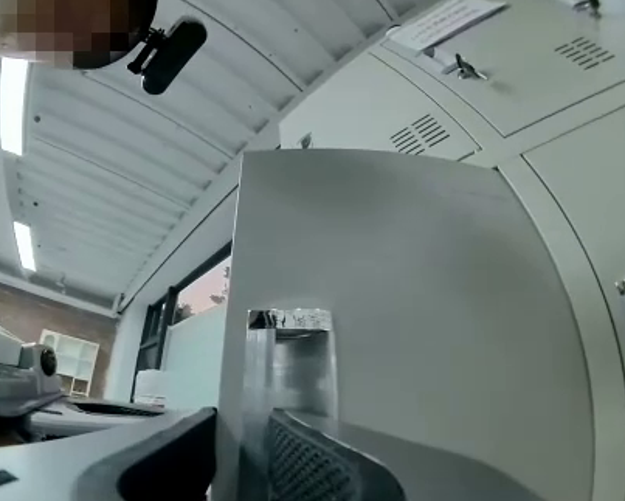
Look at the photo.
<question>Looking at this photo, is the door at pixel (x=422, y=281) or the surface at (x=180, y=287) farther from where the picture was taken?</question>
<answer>the surface at (x=180, y=287)</answer>
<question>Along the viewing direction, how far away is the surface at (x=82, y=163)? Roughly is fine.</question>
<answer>5ft</answer>
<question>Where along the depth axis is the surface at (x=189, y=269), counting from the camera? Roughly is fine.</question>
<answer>8ft</answer>
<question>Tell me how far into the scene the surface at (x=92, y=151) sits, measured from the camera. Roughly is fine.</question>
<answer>4ft</answer>
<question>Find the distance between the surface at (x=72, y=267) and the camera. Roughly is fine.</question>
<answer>8ft</answer>
